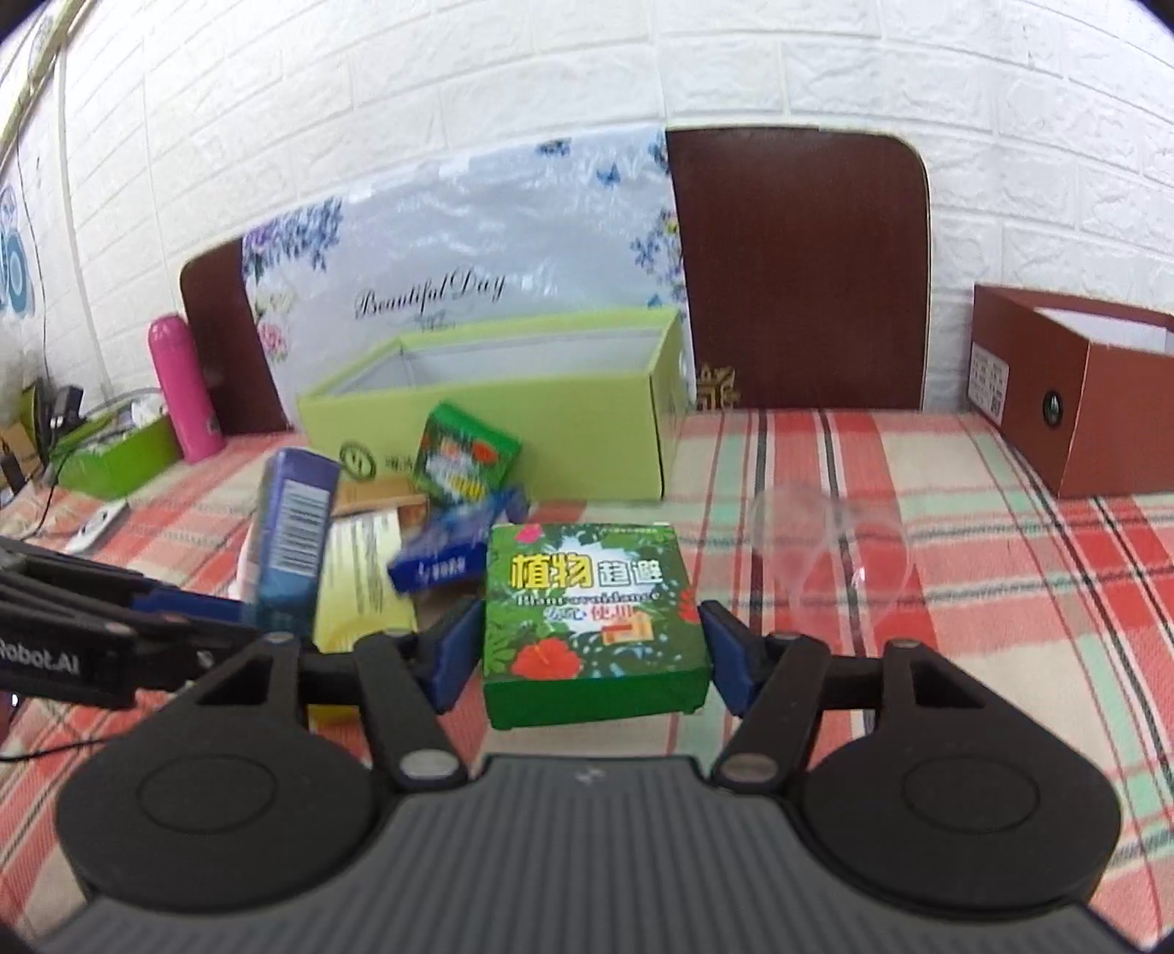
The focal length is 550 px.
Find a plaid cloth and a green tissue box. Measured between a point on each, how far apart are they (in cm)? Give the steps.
Plaid cloth: pixel (1045, 597), depth ≈ 21.0 cm
Green tissue box: pixel (593, 627), depth ≈ 12.2 cm
Gap across the image ≈ 24.4 cm
Depth gap = 21.0 − 12.2 = 8.8 cm
Straight-line distance = √(gap across the image² + depth gap²) = √(24.4² + 8.8²) = 25.9 cm
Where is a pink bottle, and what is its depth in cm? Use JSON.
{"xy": [169, 339], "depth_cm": 51.6}
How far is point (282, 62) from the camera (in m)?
0.393
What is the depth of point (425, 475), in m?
0.351
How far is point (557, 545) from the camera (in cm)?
14.6
